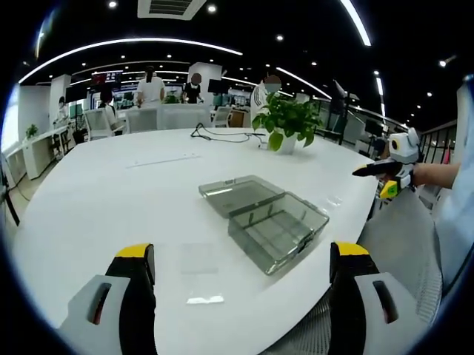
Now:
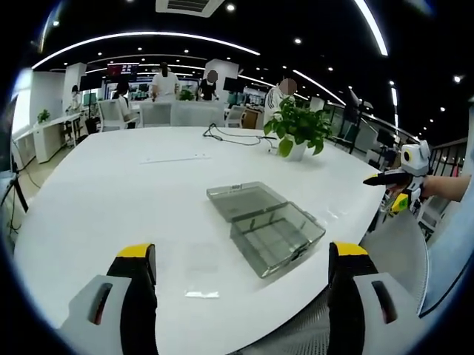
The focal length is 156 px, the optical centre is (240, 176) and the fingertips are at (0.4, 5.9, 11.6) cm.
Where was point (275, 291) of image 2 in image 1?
[283, 287]
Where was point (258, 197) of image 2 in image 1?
[253, 191]
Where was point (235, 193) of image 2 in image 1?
[229, 188]
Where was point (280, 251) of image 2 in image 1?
[283, 244]
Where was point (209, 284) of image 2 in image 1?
[210, 287]
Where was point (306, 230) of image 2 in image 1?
[307, 220]
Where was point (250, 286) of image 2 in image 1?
[256, 285]
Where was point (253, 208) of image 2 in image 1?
[249, 202]
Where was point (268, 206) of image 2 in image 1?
[265, 198]
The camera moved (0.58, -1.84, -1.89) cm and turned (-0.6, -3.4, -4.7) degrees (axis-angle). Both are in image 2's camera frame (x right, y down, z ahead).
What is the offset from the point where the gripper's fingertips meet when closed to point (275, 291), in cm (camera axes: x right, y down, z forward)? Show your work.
Match in image 1: (283, 287)
Lens distortion: too large to triangulate
Estimated depth ≈ 19.2 cm
Right of the camera ≈ 5.5 cm
Down from the camera ≈ 18.0 cm
From the fingertips = (right, down, depth) - fingertips = (5.5, 18.0, 19.2) - (0.4, 5.9, 11.6) = (5.1, 12.1, 7.6) cm
Between the fingers? no
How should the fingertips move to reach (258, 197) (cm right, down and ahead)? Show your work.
Match in image 1: (253, 191)
Lens distortion: small
Without the rotation = (253, 191) rotated by (0.6, 3.4, 4.7) degrees = (261, 191)
Shift in y = 191 - 197 = -6 px, too small to triangulate
Estimated depth ≈ 37.7 cm
Right of the camera ≈ 4.2 cm
Down from the camera ≈ 5.3 cm
From the fingertips = (right, down, depth) - fingertips = (4.2, 5.3, 37.7) - (0.4, 5.9, 11.6) = (3.8, -0.6, 26.1) cm
Between the fingers? no
